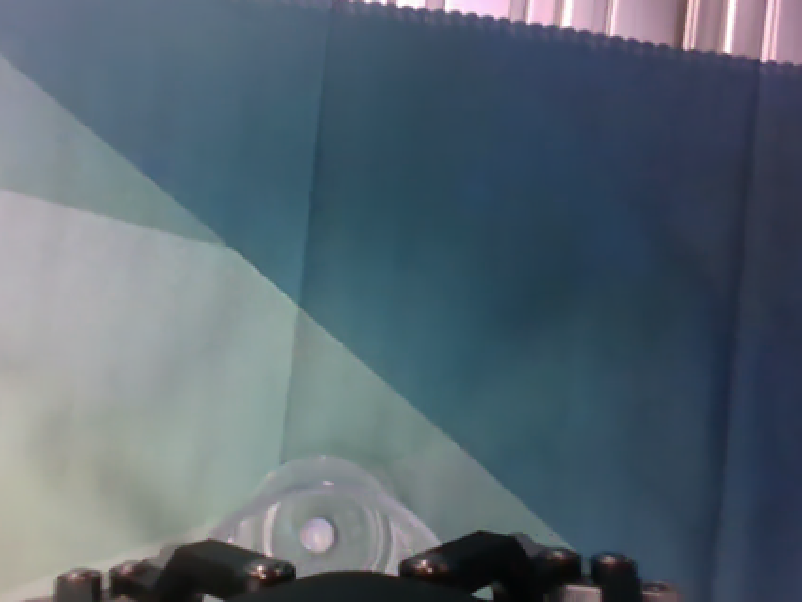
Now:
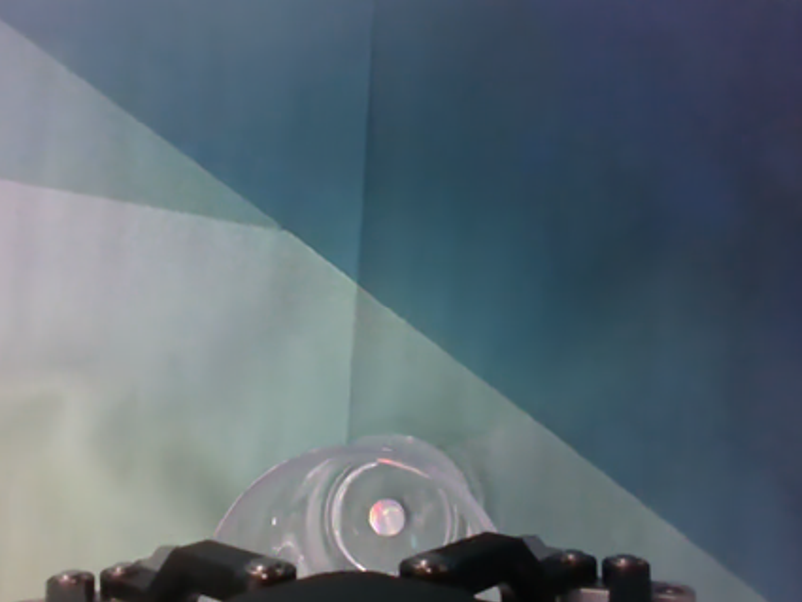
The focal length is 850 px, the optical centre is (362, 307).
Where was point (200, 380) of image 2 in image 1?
[138, 391]
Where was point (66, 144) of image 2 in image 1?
[9, 144]
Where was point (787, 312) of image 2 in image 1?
[686, 356]
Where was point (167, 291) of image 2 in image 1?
[107, 301]
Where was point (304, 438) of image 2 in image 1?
[238, 452]
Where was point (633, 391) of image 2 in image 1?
[547, 421]
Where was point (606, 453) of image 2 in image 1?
[519, 477]
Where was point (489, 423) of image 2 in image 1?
[415, 445]
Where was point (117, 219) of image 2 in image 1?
[60, 226]
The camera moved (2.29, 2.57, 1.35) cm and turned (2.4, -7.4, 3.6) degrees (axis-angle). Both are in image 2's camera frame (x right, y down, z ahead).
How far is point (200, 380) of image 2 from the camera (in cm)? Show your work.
Match in image 1: (138, 391)
Lens distortion: small
Corrected for the turn = (138, 391) rotated by (-2.4, 7.4, -3.6) degrees = (258, 435)
Disparity in x = 258 − 200 = 58 px
Pixels from centre = 258 − 362 = -104 px
Depth = (focal length × move right − pixels from centre × move ahead) ÷ disparity = (850 × 2.29 − (-104) × 1.35) ÷ 58 = (1946.5 − (-140.4)) ÷ 58 = 2086.9 ÷ 58 = 36.0 cm
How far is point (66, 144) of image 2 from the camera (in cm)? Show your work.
Match in image 1: (9, 144)
Lens distortion: small
Corrected for the turn = (9, 144) rotated by (-2.4, 7.4, -3.6) degrees = (126, 205)
Disparity in y = 205 − 144 = 61 px
Pixels from centre = 205 − 307 = -102 px
Depth = (focal length × move down − pixels from centre × move ahead) ÷ disparity = (850 × 2.57 − (-102) × 1.35) ÷ 61 = (2184.5 − (-137.7)) ÷ 61 = 2322.2 ÷ 61 = 38.1 cm
